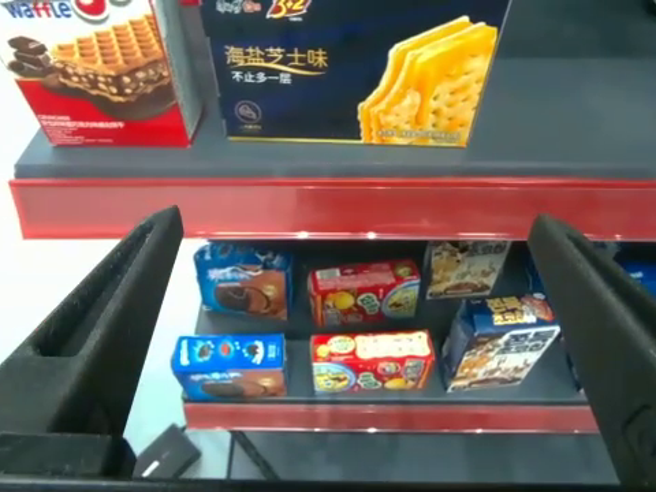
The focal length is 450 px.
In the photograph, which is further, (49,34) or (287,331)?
(287,331)

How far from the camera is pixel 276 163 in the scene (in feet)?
0.932

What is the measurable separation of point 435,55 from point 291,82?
8.1cm

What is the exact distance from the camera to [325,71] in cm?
25.4

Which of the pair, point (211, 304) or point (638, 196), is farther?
point (211, 304)

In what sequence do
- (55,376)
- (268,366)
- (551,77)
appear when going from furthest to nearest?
(268,366), (551,77), (55,376)

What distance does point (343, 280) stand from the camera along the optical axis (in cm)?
60.7

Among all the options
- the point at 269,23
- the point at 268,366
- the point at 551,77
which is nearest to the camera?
the point at 269,23

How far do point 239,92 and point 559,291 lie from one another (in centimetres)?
21.8

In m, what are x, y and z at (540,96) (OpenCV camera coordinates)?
(0.159, -0.112, 0.337)

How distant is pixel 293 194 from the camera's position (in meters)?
0.282

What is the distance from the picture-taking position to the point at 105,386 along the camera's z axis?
0.278ft

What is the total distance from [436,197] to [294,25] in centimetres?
13.0

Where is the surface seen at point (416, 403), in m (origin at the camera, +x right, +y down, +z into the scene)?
(0.114, 0.203, 0.578)

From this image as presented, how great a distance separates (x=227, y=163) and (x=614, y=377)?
0.243m

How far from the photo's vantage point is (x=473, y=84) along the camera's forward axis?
257 millimetres

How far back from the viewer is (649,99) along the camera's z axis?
33.7 cm

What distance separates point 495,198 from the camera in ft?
0.935

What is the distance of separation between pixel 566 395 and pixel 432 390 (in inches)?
6.64

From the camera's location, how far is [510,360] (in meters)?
0.535

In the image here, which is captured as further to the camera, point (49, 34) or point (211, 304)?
point (211, 304)

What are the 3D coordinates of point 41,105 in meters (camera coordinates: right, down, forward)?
(-0.177, -0.087, 0.274)

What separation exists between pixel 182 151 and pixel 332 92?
0.105 metres
